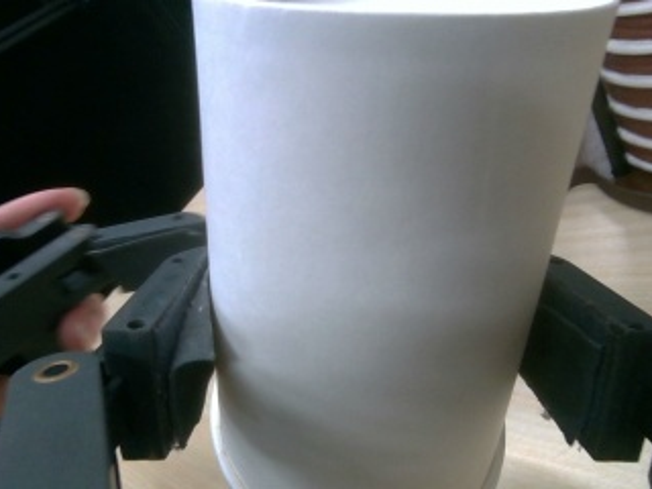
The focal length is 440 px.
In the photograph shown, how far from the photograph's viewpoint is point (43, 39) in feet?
3.71

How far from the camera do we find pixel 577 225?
207mm

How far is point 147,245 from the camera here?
148mm

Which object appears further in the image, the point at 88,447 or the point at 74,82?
the point at 74,82

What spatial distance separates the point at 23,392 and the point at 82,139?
134.0 cm

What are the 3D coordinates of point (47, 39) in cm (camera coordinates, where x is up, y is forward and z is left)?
(53.5, 113.5, 72.5)

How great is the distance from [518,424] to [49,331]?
0.531 ft

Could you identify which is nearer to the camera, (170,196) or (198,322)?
(198,322)

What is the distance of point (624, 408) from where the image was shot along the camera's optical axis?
0.218ft

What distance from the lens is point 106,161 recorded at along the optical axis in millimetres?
1237

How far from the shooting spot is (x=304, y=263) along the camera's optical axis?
53 mm

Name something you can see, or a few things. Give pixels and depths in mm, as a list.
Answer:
- cup (377, 223): 49 mm

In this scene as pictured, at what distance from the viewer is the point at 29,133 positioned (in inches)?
43.54

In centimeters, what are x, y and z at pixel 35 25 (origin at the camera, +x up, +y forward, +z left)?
(56.2, 111.4, 74.4)

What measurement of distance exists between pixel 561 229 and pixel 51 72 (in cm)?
132.6

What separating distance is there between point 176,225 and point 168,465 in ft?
0.54

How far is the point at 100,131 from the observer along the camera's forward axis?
1231mm

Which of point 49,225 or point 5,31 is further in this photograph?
point 5,31
